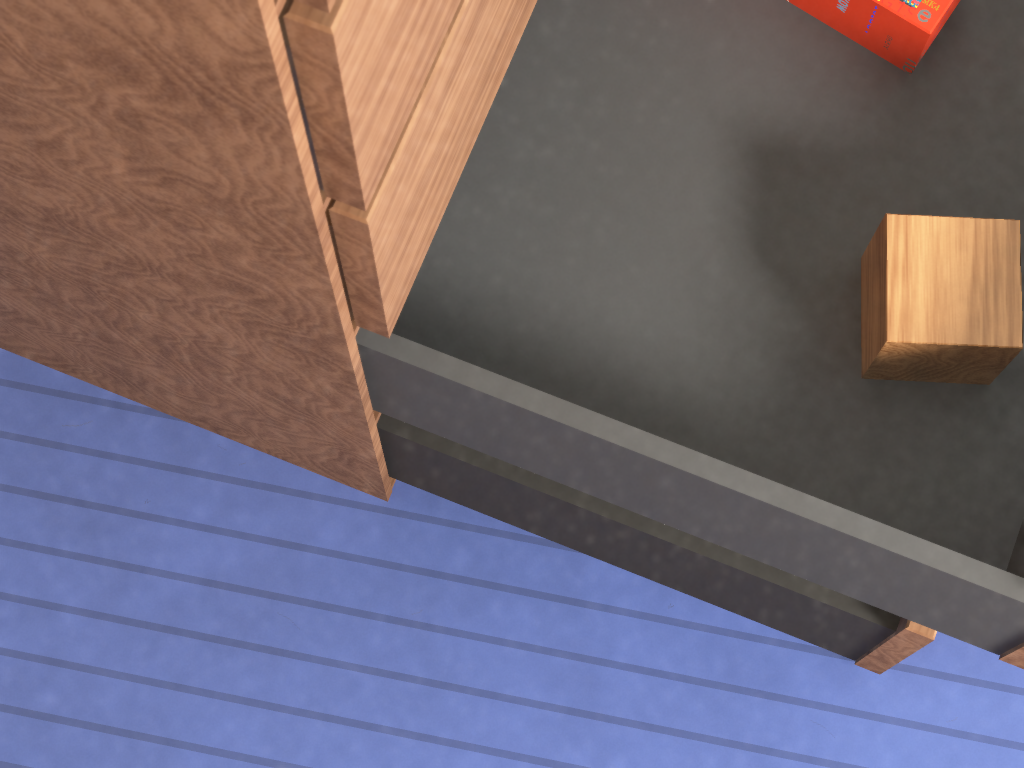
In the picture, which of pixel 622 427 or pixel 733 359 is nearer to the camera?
pixel 622 427

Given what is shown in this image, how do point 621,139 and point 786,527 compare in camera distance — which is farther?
point 621,139

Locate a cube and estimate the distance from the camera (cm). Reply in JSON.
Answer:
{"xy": [941, 299], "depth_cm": 70.5}

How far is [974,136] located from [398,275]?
0.294m

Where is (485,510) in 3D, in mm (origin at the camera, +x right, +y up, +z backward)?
(-12, -57, -848)

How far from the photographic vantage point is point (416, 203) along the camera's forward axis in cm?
58.6

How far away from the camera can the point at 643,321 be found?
2.478 feet

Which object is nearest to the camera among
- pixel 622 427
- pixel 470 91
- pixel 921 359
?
pixel 470 91

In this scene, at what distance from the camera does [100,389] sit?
876 mm

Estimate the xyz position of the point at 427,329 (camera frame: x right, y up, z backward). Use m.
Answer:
(-0.034, 0.022, -0.754)

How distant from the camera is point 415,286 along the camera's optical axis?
2.488 feet

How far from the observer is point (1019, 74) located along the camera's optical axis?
0.786 meters

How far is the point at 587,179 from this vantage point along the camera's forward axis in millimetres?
772

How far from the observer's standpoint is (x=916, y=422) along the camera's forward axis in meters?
0.745

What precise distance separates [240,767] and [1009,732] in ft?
1.113

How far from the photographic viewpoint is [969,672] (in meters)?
0.844

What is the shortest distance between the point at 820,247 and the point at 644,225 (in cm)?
7.2

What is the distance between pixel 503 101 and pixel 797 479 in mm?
196
